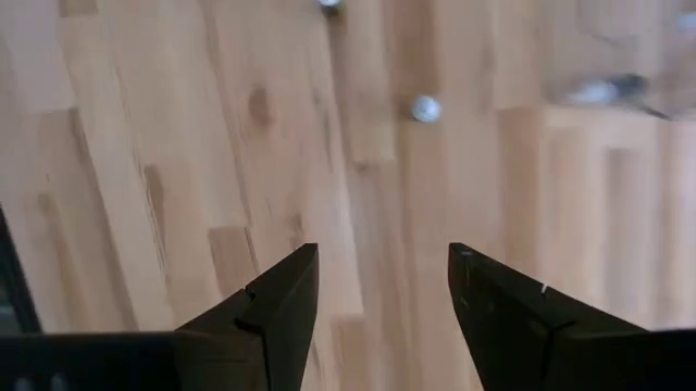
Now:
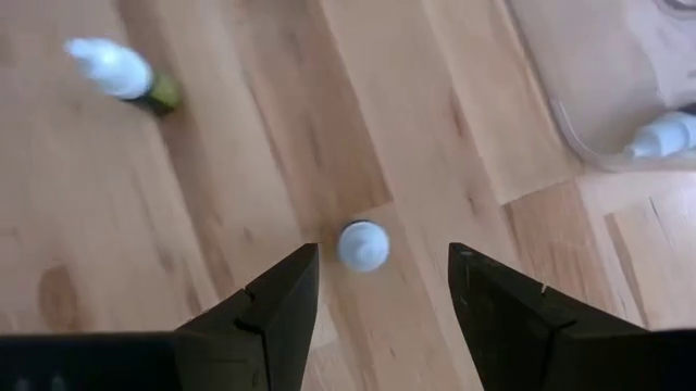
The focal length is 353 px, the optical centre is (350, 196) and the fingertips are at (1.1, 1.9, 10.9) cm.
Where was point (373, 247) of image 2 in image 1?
[431, 111]
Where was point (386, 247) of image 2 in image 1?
[438, 112]
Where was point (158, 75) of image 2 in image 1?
out of view
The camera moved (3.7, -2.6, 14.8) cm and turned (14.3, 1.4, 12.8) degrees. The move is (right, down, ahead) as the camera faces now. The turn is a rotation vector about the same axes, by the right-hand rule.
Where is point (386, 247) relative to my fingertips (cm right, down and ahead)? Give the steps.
In image 1: (438, 112)
Lens distortion: small
Corrected for the turn = (438, 112) rotated by (-14.3, -1.4, -12.8) degrees = (416, 185)
Disparity in y = 185 - 247 = -62 px
Pixels from centre = 185 - 196 = -11 px
Depth = (focal length · move down - pixels from centre · move ahead) / disparity = (353 · (-2.6) - (-11) · 14.8) / (-62) = (-917.8 - (-162.8)) / (-62) = -755 / (-62) = 12.2 cm
Right of the camera = (x - centre x) · depth / focal length = (386 - 350) · 12.2 / 353 = 1.2 cm
Down from the camera = (y - centre y) · depth / focal length = (247 - 196) · 12.2 / 353 = 1.8 cm
From the fingertips = (right, down, depth) - fingertips = (1.2, 1.8, 12.2) - (1.1, 1.9, 10.9) = (0.1, -0.1, 1.3) cm
Is that point where the fingertips would close? maybe
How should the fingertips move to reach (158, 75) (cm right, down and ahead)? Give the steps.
In image 1: out of view, so can't triangulate
Estimated depth ≈ 13.9 cm
Right of the camera = (x - centre x) · depth / focal length = (158 - 350) · 13.9 / 353 = -7.6 cm
Down from the camera = (y - centre y) · depth / focal length = (75 - 196) · 13.9 / 353 = -4.8 cm
From the fingertips = (right, down, depth) - fingertips = (-7.6, -4.8, 13.9) - (1.1, 1.9, 10.9) = (-8.7, -6.7, 3.0) cm
Is that point where the fingertips would close? no
